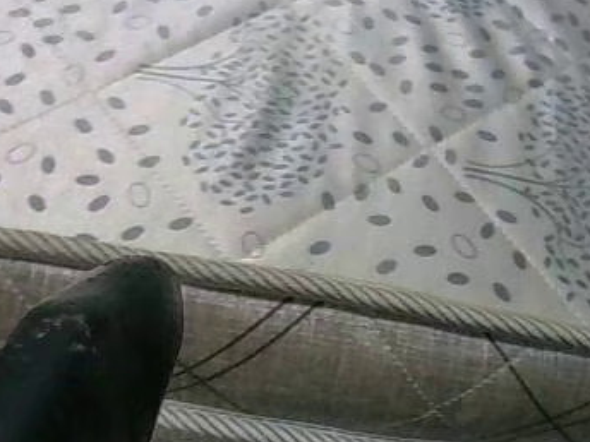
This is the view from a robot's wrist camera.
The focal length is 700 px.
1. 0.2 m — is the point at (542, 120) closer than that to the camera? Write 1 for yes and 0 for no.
0
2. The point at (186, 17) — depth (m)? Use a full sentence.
Relative to the camera, the point at (186, 17) sits at a depth of 0.31 m.
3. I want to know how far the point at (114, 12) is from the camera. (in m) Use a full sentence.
From the viewpoint of this photo, the point at (114, 12) is 0.31 m away.
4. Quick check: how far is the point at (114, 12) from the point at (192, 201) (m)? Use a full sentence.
As the crow flies, the point at (114, 12) to the point at (192, 201) is 0.10 m.
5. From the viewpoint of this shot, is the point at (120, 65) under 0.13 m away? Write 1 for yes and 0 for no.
0
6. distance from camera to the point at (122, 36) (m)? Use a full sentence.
By my estimate, the point at (122, 36) is 0.31 m from the camera.
